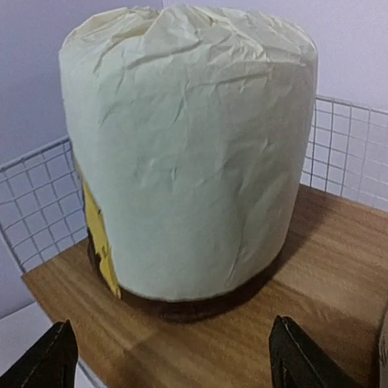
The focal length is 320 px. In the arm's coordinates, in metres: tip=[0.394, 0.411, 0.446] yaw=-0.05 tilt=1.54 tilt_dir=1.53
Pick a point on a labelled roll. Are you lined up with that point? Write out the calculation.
Labelled roll: pixel (189, 151)
Spot straight below the gripper: (183, 383)
Offset right in the image: about 0.014 m
Offset up in the image: about 0.030 m
Image right, in the arm's axes = (cos(yaw), sin(yaw)) = (cos(-0.05), sin(-0.05)) = (0.999, -0.050)
Image up, in the arm's axes = (-sin(yaw), cos(yaw)) = (0.050, 0.999)
Move = offset right * image right + offset up * image up = 0.014 * (0.999, -0.050) + 0.030 * (0.050, 0.999) = (0.015, 0.029) m
New position = tip + move = (0.394, 0.411) + (0.015, 0.029) = (0.409, 0.440) m
Length of the move = sqrt(0.015^2 + 0.029^2) = 0.033 m
Lined up (within 0.02 m)? 0.033 >= 0.02, so no
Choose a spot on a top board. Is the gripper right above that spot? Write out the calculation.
Top board: pixel (326, 269)
Spot straight below the gripper: (183, 383)
Offset right in the image: about 0.080 m
Offset up in the image: about 0.051 m
Image right, in the arm's axes = (cos(yaw), sin(yaw)) = (cos(-0.05), sin(-0.05)) = (0.999, -0.050)
Image up, in the arm's axes = (-sin(yaw), cos(yaw)) = (0.050, 0.999)
Move = offset right * image right + offset up * image up = 0.080 * (0.999, -0.050) + 0.051 * (0.050, 0.999) = (0.082, 0.047) m
New position = tip + move = (0.394, 0.411) + (0.082, 0.047) = (0.476, 0.458) m
Length of the move = sqrt(0.082^2 + 0.047^2) = 0.095 m
Lined up (within 0.02 m)? 0.095 >= 0.02, so no
